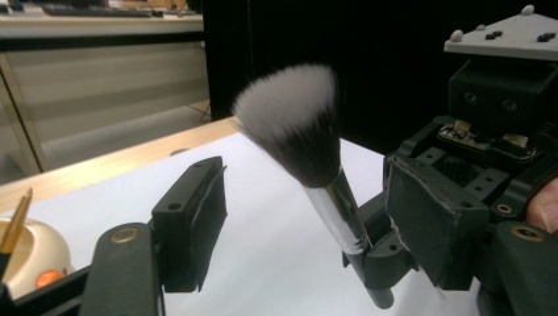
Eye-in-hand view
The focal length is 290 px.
What is the depth value of the spot at (262, 207), in meters? A rough figure will do.
Approx. 0.37 m

What distance separates the spot at (498, 41) from the camera, in meters? A rough figure will do.
Approx. 0.14 m

Work out how far the spot at (488, 88) is from the spot at (205, 88). Measure in meters. A rough figure will do.
Approx. 1.85 m

is the spot at (294, 40) more distant from the lens than the spot at (205, 88)
No

From the viewpoint of this shot, is the spot at (330, 299) under 0.5 m away?
Yes

Tell me the distance from the viewpoint to the spot at (55, 45). Measure in meters. A rough figure will do.
Approx. 0.85 m

Please report the distance between the lens and the spot at (488, 88). Measure in meters. A rough figure will do.
Approx. 0.15 m

